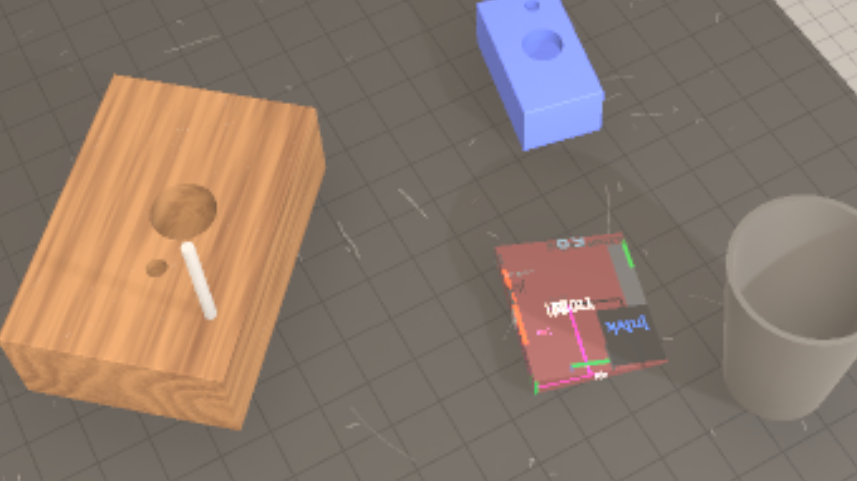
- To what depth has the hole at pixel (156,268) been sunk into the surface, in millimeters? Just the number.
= 14
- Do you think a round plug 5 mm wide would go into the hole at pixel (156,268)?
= yes
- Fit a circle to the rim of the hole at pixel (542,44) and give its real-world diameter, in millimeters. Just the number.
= 23
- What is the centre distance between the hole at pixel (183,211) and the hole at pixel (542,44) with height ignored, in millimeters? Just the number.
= 219
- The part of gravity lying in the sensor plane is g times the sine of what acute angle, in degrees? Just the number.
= 31
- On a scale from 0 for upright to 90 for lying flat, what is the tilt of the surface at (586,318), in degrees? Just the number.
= 78
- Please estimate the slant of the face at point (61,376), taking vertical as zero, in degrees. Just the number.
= 0
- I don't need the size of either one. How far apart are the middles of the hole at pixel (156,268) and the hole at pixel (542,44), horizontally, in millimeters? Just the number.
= 245
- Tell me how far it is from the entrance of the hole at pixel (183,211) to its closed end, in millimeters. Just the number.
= 33
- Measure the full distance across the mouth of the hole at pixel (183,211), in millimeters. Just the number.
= 33
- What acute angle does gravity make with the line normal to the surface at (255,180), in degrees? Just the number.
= 0
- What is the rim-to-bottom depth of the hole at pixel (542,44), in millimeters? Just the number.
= 10
